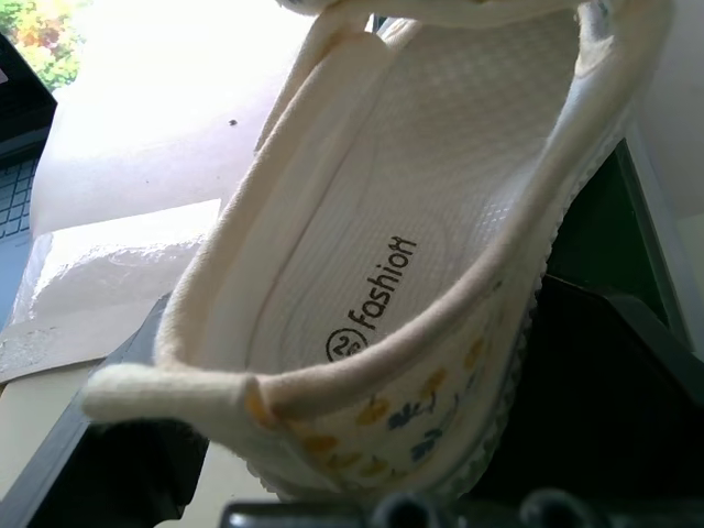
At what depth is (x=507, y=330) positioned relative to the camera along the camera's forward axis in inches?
2.84

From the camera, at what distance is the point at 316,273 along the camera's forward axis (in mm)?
92

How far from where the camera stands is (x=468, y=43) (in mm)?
109

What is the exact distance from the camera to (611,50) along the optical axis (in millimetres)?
74

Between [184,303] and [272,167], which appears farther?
[272,167]

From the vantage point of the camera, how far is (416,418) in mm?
62

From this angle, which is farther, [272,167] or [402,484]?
[272,167]

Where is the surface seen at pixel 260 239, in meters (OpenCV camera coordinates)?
(-0.018, -0.006, 0.086)

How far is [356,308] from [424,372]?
0.034 meters

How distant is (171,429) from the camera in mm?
66

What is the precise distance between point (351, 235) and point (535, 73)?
0.203 ft

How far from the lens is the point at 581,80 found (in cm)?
7.6

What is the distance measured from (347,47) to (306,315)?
0.218 feet

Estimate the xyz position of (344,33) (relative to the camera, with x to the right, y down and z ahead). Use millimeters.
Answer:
(-2, -58, 106)

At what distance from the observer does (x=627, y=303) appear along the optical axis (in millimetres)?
72

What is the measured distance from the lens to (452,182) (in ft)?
0.338

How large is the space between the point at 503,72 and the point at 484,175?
2.7 cm

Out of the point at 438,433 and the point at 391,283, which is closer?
the point at 438,433

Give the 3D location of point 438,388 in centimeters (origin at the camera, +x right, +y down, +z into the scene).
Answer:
(1.2, 1.7, 6.2)

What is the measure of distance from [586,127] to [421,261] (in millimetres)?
42

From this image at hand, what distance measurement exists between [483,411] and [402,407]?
0.078ft
